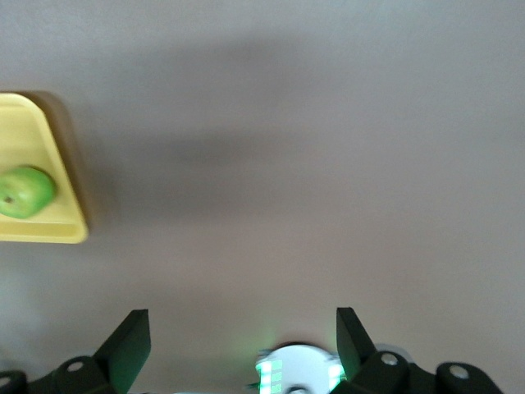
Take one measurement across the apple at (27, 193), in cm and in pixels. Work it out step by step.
Actual size: about 8.2 cm
Edge pixels: (27, 167), (27, 217)
Apparent size = 217 - 167 = 50 px
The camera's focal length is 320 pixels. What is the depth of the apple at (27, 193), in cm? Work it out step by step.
Distance = focal length * actual size / apparent size = 320 * 8.2 / 50 = 52.5 cm
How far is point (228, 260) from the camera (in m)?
0.595
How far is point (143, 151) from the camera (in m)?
0.499
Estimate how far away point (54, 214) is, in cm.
57.9
